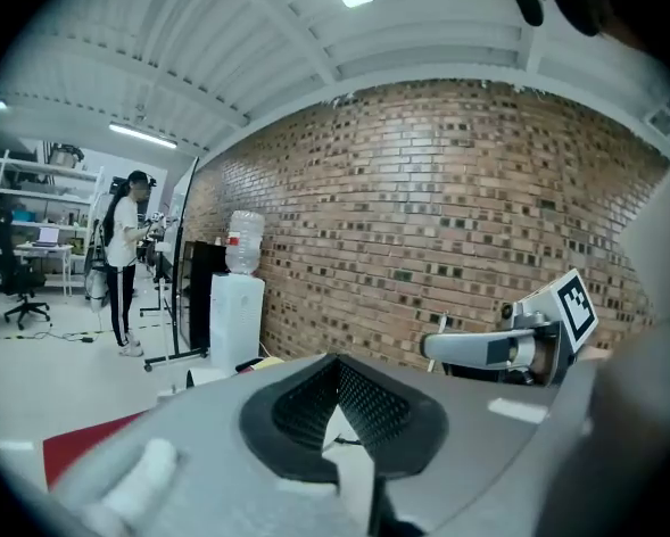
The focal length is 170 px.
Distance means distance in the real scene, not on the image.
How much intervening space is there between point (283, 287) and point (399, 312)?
0.83 meters

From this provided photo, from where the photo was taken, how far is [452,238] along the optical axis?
29.76 inches

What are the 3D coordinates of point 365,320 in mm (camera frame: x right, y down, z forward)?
(176, 297, 952)

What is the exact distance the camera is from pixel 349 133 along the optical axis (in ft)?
3.42

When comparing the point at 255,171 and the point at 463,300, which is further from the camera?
the point at 255,171

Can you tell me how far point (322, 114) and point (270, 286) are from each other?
4.981 ft

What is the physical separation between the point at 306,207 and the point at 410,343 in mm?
1091

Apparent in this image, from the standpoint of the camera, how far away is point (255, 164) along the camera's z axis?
156.0cm

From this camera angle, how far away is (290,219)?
1259 millimetres

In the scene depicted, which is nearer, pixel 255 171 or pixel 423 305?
pixel 423 305

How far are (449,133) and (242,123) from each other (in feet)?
8.47

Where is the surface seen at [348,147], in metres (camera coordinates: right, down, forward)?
(0.095, -0.836, 1.046)

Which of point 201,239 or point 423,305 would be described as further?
point 201,239

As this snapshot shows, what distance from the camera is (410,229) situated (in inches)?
33.76

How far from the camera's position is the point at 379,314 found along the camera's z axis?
919 millimetres

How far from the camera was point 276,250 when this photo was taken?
1.31 metres

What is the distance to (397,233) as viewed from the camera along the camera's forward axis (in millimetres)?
889

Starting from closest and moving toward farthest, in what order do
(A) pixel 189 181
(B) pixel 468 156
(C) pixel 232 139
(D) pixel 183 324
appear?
(B) pixel 468 156 < (A) pixel 189 181 < (D) pixel 183 324 < (C) pixel 232 139

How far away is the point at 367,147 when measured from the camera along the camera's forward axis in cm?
97.8

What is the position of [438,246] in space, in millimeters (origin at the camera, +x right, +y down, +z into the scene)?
(520, -113, 789)

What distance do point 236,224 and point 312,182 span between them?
0.62 metres

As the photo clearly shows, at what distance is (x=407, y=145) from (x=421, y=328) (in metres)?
1.05

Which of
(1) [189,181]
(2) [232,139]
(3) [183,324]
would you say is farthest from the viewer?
(2) [232,139]
